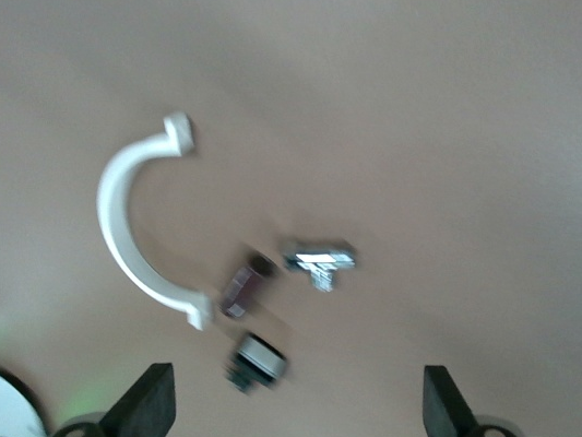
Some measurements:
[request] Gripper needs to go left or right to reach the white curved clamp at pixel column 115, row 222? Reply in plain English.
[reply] Relative to the end effector, the white curved clamp at pixel column 115, row 222 falls on the left.
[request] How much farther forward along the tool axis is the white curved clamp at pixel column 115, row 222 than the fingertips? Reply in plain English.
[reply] Measured along the approach axis, the fingertips are short of the white curved clamp at pixel column 115, row 222 by 9.5 inches.
